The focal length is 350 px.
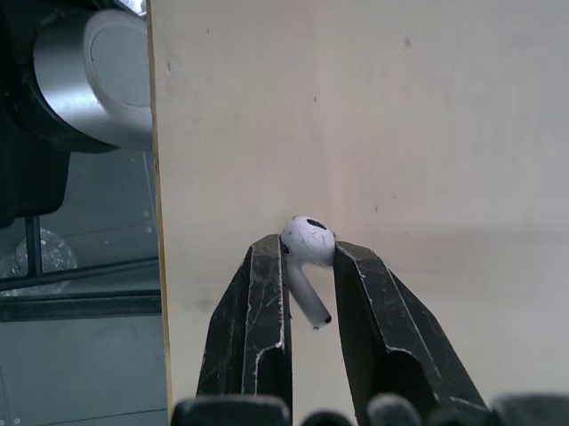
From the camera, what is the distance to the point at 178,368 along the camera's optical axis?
0.10 m

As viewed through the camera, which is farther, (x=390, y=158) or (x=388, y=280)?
(x=390, y=158)

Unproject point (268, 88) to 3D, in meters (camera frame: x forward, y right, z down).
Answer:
(0.101, -0.005, -0.037)

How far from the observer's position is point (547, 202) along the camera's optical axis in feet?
0.32

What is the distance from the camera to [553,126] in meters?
0.10

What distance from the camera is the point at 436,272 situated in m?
0.10

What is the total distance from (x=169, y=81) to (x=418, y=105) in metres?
0.07

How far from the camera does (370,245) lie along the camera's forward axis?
10.1cm

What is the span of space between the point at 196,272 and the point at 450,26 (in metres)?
0.10

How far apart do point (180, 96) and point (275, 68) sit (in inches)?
1.14

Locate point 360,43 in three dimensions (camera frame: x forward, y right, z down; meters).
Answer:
(0.100, 0.021, -0.049)

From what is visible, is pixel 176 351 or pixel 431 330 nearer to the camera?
pixel 431 330

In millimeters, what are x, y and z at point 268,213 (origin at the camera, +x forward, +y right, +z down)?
(102, -5, 0)

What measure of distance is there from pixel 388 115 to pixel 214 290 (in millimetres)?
72

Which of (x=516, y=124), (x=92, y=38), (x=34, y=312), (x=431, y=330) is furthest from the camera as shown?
(x=34, y=312)

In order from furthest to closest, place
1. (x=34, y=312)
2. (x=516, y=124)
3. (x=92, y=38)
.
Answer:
(x=34, y=312) > (x=92, y=38) > (x=516, y=124)

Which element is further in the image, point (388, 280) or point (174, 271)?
point (174, 271)

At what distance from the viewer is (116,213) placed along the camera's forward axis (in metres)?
0.81

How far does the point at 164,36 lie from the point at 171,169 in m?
0.04

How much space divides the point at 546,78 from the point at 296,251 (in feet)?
0.28

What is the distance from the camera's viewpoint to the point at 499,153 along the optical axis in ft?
0.32

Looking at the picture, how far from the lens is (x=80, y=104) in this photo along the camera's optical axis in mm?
215

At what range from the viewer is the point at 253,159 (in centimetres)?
10.2
